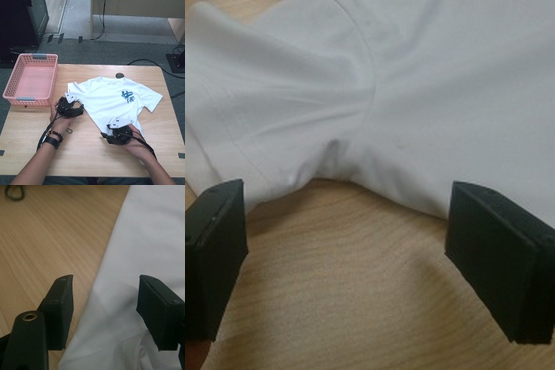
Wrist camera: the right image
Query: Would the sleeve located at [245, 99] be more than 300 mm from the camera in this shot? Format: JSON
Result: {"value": false}
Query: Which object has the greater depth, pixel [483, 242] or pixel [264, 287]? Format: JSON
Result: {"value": "pixel [264, 287]"}
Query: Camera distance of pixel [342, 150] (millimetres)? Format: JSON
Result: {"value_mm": 120}
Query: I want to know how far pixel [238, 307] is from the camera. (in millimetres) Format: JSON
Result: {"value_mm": 98}
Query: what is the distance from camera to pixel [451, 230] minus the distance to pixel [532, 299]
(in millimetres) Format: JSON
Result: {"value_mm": 27}
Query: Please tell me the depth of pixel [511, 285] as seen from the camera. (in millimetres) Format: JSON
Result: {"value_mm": 72}
